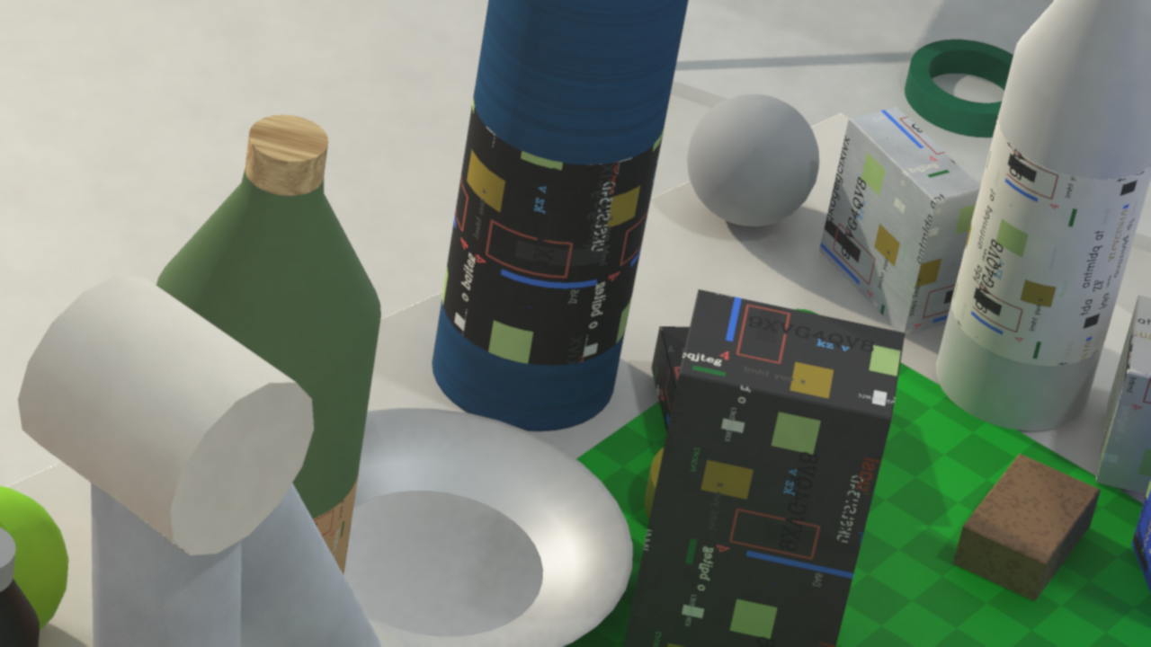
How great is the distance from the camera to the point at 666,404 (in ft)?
6.35

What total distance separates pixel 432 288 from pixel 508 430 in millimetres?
1216

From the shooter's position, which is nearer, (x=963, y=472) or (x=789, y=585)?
(x=789, y=585)

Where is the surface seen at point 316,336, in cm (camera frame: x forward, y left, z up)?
(155.9, 9.8, -0.5)

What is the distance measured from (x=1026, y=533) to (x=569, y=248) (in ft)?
0.81

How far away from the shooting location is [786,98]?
3.34m

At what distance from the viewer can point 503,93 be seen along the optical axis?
5.991 feet

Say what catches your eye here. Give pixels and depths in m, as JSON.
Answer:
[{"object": "box", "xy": [1026, 527], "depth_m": 1.881}]

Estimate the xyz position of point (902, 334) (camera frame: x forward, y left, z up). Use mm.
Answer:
(1748, -139, -5)

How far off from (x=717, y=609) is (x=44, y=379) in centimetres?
51.1

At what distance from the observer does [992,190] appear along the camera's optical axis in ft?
6.30

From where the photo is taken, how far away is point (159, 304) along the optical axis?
1344 mm

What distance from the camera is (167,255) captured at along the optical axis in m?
3.08

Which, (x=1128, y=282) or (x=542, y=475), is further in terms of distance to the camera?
(x=1128, y=282)

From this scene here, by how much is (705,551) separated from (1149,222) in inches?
62.32

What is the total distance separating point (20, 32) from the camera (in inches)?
129.35

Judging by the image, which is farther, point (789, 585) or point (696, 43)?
point (696, 43)

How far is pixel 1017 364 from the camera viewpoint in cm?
195.4
